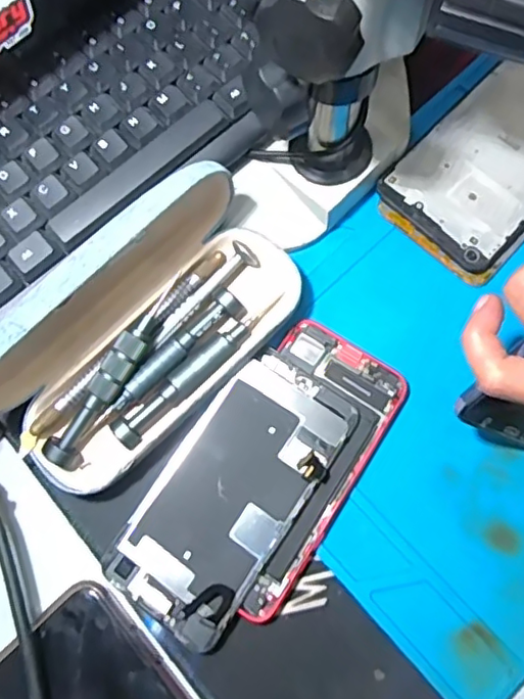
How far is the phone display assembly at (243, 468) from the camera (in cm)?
29.6
